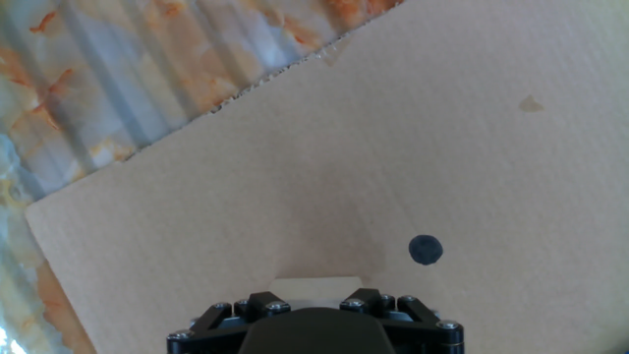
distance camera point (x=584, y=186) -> It's 312 mm away.
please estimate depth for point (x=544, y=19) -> 312 mm, roughly.
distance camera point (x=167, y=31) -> It's about 309 mm away.
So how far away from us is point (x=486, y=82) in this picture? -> Point (x=486, y=82) sits about 310 mm away.
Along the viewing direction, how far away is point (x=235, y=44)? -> About 311 mm.
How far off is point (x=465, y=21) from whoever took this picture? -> I'd say 311 mm.
